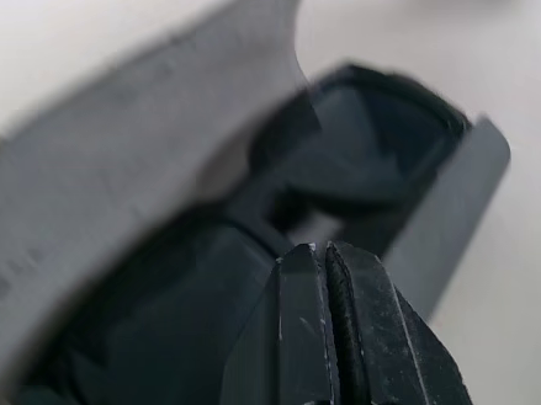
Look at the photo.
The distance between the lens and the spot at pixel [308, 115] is 162 millimeters.
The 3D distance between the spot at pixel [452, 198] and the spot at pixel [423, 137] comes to 22 millimeters.
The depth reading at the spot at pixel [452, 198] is 150 millimeters.
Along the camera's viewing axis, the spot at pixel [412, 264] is 133 millimeters out.
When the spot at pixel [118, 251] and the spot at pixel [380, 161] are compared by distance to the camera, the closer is the spot at pixel [118, 251].
